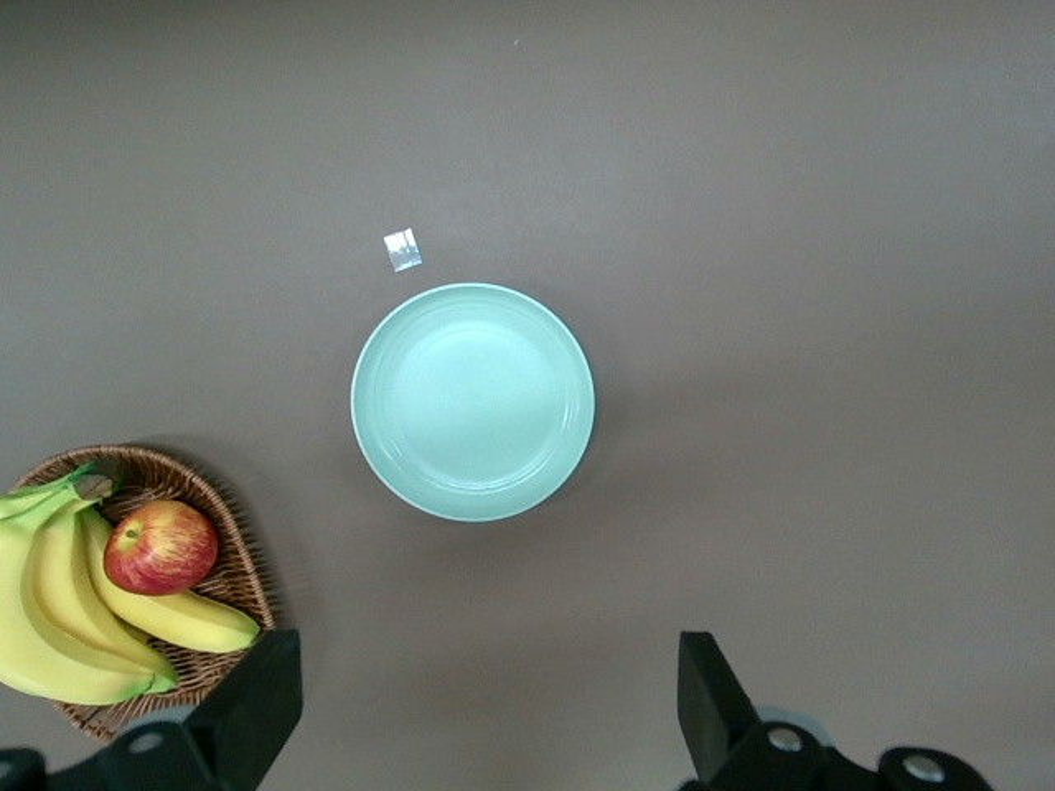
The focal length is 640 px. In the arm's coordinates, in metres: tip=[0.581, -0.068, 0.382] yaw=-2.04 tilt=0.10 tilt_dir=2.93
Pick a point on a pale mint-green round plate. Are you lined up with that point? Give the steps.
Pale mint-green round plate: at (470, 383)
Where the gripper would land: (509, 393)
Offset right in the picture ≈ -0.033 m
Offset up in the picture ≈ 0.009 m
Picture right, in the arm's axes = (cos(yaw), sin(yaw)) = (cos(-2.04), sin(-2.04)) = (-0.452, -0.892)
Picture up, in the arm's axes = (-sin(yaw), cos(yaw)) = (0.892, -0.452)
Move = offset right × picture right + offset up × picture up = -0.033 × (-0.452, -0.892) + 0.009 × (0.892, -0.452) = (0.023, 0.025) m
Goal = tip + move = (0.581, -0.068) + (0.023, 0.025) = (0.604, -0.043) m
Length of the move = √(0.023² + 0.025²) = 0.034 m
Lined up (within 0.02 m)? 0.034 ≥ 0.02, so no
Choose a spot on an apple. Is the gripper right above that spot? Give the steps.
Apple: at (162, 547)
Where the gripper would land: (509, 393)
Offset right in the picture ≈ -0.267 m
Offset up in the picture ≈ -0.102 m
Picture right, in the arm's axes = (cos(yaw), sin(yaw)) = (cos(-2.04), sin(-2.04)) = (-0.452, -0.892)
Picture up, in the arm's axes = (-sin(yaw), cos(yaw)) = (0.892, -0.452)
Move = offset right × picture right + offset up × picture up = -0.267 × (-0.452, -0.892) + (-0.102) × (0.892, -0.452) = (0.030, 0.284) m
Goal = tip + move = (0.581, -0.068) + (0.030, 0.284) = (0.611, 0.216) m
Length of the move = √(0.030² + 0.284²) = 0.286 m
Lined up (within 0.02 m)? 0.286 ≥ 0.02, so no
